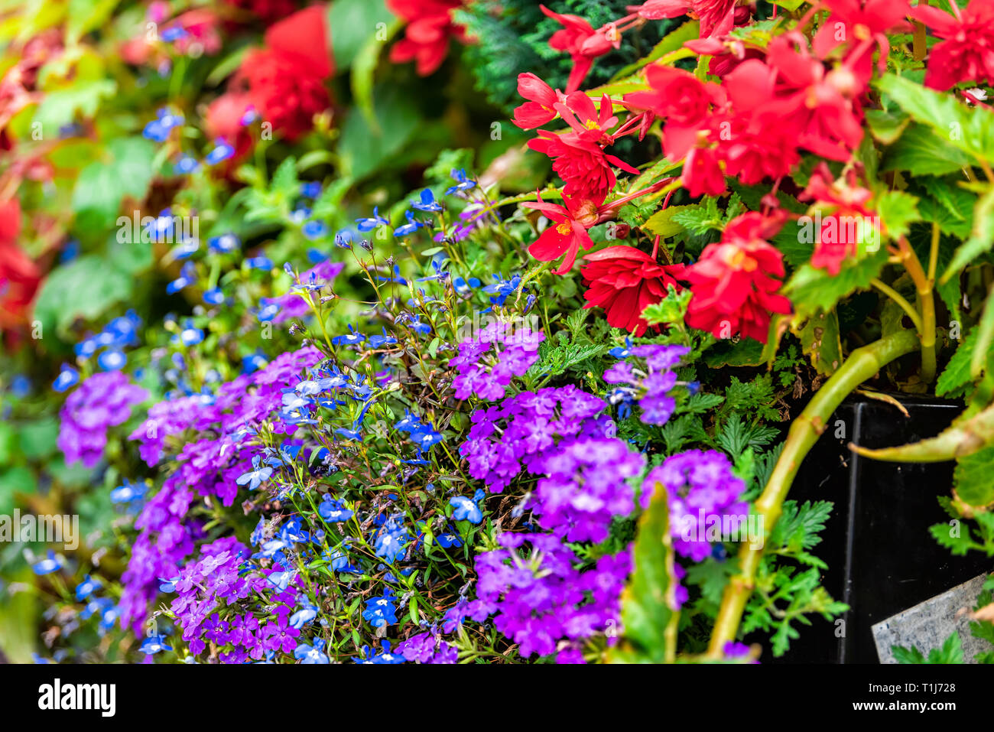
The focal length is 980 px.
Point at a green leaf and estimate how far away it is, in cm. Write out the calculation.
Position in the image: (649, 591)
Edges: (639, 662), (661, 486)
Size in the image = √((661 − 639)² + (662 − 486)²) = 177 px
Actual size ≈ 7.3 cm
Depth = focal length × actual size / size in the image = 980 × 7.3 / 177 = 40.4 cm
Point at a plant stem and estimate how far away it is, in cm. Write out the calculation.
Position in the image: (791, 464)
Edges: (708, 655), (901, 330)
Size in the image = √((901 − 708)² + (655 − 330)²) = 378 px
Actual size ≈ 18.1 cm
Depth = focal length × actual size / size in the image = 980 × 18.1 / 378 = 46.9 cm
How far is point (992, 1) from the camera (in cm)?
42.6
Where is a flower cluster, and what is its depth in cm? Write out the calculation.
Position in the image: (547, 593)
Edges: (477, 582), (618, 608)
Size in the image = √((618 − 477)² + (608 − 582)²) = 143 px
Actual size ≈ 6.5 cm
Depth = focal length × actual size / size in the image = 980 × 6.5 / 143 = 44.5 cm
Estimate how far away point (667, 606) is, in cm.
40.2
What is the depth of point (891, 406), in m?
0.482
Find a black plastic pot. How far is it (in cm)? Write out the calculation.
Position in the image: (878, 524)
Edges: (855, 662), (895, 395)
Size in the image = √((895 − 855)² + (662 − 395)²) = 270 px
Actual size ≈ 13.2 cm
Depth = focal length × actual size / size in the image = 980 × 13.2 / 270 = 47.9 cm
